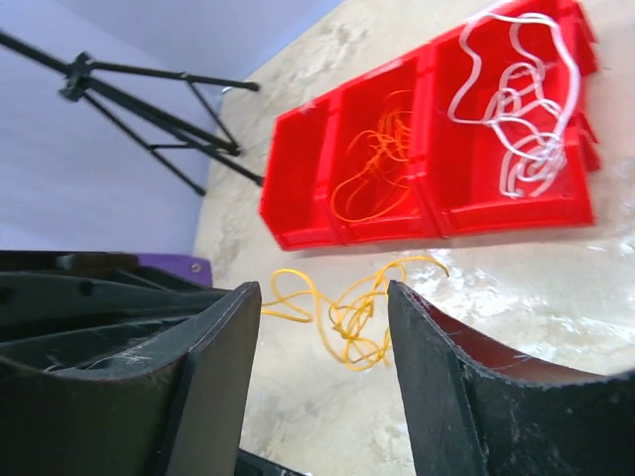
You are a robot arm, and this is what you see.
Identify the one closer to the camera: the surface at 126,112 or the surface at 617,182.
The surface at 617,182
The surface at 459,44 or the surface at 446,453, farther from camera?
The surface at 459,44
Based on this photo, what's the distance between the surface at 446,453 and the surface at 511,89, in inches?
14.5 inches
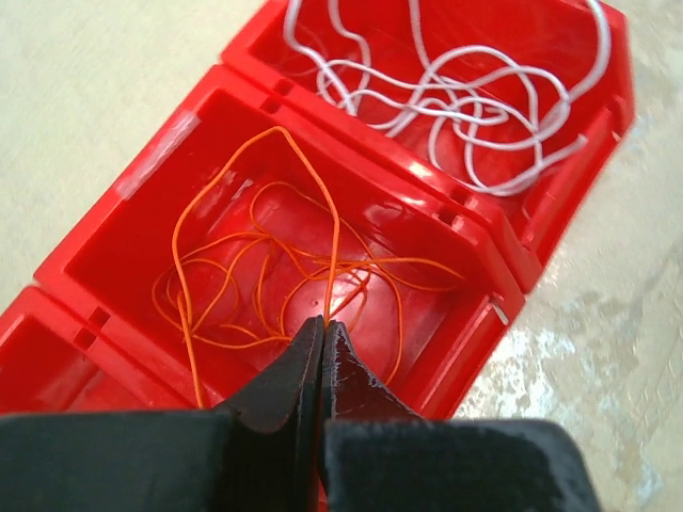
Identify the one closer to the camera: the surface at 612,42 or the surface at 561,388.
The surface at 612,42
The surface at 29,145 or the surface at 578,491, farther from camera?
The surface at 29,145
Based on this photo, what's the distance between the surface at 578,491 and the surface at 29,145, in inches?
13.2 inches
